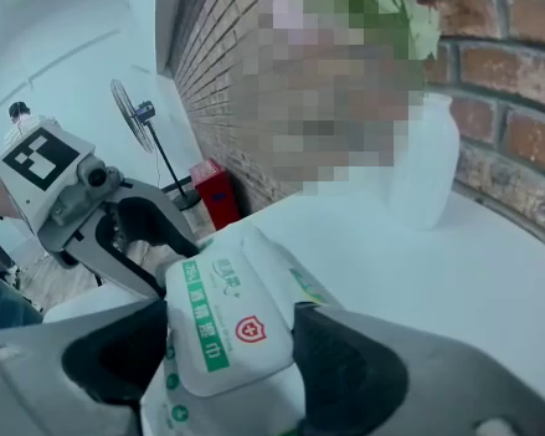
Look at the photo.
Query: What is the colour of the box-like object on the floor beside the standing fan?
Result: Red
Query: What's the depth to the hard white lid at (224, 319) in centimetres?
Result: 10.0
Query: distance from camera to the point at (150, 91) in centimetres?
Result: 153.4
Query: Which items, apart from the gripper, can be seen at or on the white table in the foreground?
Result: A white packet with green markings and a white vase-like container
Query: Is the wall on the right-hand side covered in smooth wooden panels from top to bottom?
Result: No, the wall on the right-hand side is made of brick rather than wooden panels.
